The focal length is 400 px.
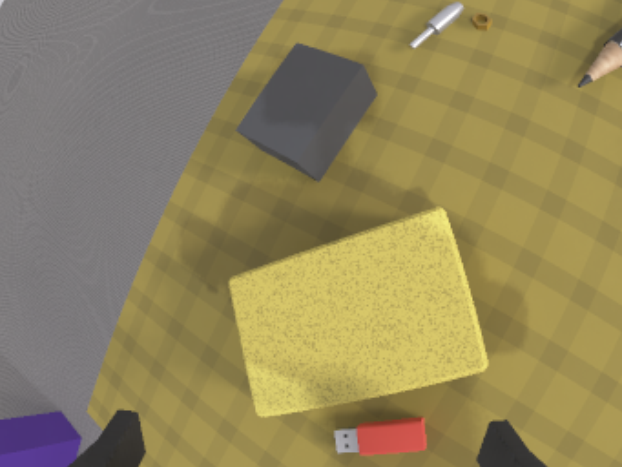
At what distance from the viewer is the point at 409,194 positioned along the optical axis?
0.630ft

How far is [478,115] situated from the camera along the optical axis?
187 mm

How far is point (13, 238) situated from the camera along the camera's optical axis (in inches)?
56.84

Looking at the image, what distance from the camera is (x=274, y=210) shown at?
0.717ft

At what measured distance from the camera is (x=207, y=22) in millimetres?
1195

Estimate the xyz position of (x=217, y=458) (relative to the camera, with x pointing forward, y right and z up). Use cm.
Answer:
(20.0, -5.4, -13.0)

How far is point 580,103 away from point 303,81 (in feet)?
0.473

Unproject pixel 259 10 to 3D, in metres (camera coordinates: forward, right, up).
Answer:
(1.114, -0.150, 0.707)

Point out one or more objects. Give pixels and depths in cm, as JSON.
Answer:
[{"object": "sponge", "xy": [358, 318], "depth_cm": 15.4}, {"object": "plug", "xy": [382, 436], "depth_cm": 16.2}, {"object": "block", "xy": [309, 110], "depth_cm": 18.9}, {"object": "nut", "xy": [480, 17], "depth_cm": 19.3}]

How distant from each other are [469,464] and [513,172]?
0.140m

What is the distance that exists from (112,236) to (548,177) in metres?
1.228

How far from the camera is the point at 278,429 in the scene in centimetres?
19.1

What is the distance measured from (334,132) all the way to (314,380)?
119 mm

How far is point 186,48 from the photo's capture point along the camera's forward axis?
1201 millimetres

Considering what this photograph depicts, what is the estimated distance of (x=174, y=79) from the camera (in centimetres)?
118.7
